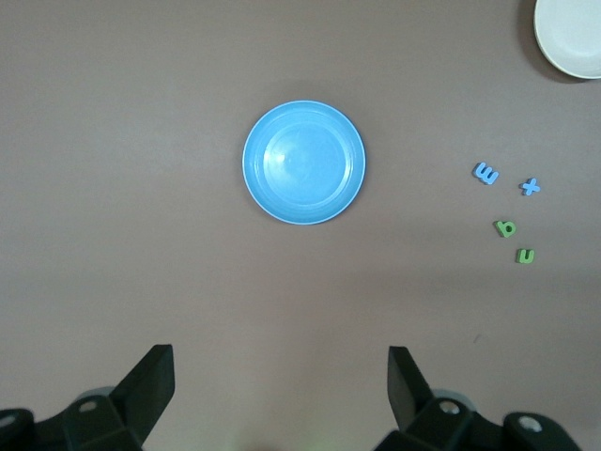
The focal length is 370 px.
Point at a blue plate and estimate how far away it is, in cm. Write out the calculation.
Location: (303, 159)
Edges: (303, 101), (303, 224)
Apparent span = 224 − 101 = 123 px
True span ≈ 19.8 cm
Distance = focal length × true span ÷ apparent span = 370 × 19.8 ÷ 123 = 59.6 cm
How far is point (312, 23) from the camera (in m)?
0.582
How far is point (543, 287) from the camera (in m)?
0.640
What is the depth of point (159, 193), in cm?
62.3
